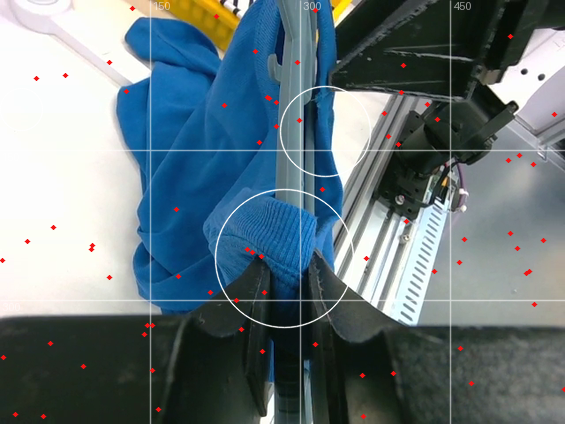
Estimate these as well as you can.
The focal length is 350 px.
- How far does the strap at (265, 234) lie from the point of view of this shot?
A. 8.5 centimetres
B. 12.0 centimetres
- B
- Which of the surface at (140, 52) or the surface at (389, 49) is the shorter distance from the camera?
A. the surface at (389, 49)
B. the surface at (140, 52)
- A
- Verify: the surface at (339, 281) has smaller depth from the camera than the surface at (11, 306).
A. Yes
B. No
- A
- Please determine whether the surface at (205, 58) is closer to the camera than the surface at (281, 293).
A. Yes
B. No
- B
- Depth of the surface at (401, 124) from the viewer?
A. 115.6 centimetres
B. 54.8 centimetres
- B
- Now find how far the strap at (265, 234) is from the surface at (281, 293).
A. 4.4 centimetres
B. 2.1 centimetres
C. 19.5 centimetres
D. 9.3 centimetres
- B
